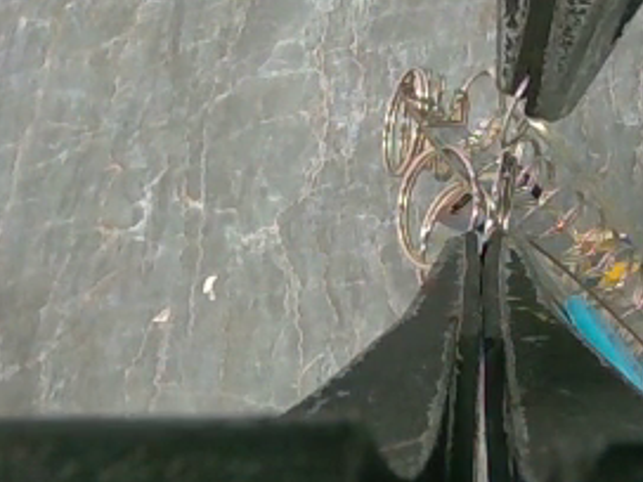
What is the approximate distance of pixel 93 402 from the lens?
42.0 centimetres

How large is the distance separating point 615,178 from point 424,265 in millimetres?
77

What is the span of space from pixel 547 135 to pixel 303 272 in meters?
0.113

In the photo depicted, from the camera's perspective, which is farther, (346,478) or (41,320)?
(41,320)

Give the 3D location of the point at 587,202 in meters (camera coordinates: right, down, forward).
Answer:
(0.095, -0.014, 0.325)

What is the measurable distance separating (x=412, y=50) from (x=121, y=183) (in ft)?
0.505

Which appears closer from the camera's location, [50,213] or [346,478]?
[346,478]

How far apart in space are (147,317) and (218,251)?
42mm

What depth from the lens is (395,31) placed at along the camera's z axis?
40.1 cm

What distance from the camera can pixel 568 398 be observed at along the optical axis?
0.085 metres

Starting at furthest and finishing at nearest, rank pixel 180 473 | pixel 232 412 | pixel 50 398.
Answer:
pixel 50 398 → pixel 232 412 → pixel 180 473

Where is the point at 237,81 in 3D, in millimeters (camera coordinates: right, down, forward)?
(-38, -74, 439)

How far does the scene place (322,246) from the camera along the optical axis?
38.5 cm

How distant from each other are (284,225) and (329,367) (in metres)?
0.066

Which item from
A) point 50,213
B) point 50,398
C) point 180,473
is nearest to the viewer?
point 180,473

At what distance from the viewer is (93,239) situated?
1.486 feet

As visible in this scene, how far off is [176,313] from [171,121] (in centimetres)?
9.5

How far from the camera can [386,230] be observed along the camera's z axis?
0.371 m

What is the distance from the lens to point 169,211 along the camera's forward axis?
1.424ft

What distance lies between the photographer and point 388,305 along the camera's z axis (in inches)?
14.16

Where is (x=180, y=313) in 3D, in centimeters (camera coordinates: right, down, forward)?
(-5.7, 2.9, 41.2)

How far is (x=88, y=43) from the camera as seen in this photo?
50.4 centimetres
